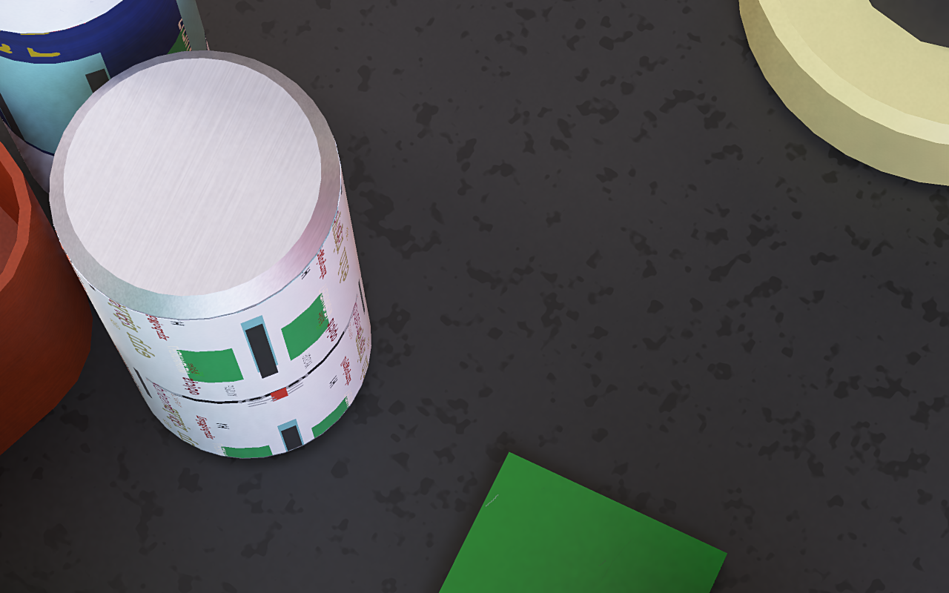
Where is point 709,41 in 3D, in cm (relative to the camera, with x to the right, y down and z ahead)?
(6.9, -7.5, 62.7)

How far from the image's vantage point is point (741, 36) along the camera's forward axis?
0.627 metres

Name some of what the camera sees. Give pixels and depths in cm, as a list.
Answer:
- can (217, 249): 47.6 cm

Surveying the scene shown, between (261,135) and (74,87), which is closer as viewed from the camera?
(261,135)

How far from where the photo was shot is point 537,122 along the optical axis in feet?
2.031

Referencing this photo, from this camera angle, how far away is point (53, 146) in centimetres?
56.7

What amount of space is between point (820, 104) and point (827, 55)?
1.5cm

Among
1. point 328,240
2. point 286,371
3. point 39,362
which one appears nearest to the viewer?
point 328,240

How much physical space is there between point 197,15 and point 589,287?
0.433ft

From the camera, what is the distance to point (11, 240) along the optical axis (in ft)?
1.987

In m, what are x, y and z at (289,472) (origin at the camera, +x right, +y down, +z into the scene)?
(-0.050, 0.048, 0.585)

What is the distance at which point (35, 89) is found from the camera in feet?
1.747

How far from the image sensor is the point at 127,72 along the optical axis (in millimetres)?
494

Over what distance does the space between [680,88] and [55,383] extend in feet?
0.644

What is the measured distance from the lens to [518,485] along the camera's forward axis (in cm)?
57.3

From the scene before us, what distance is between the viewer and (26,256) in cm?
52.2

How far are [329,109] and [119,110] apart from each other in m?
0.139

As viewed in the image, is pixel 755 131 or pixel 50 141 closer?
pixel 50 141
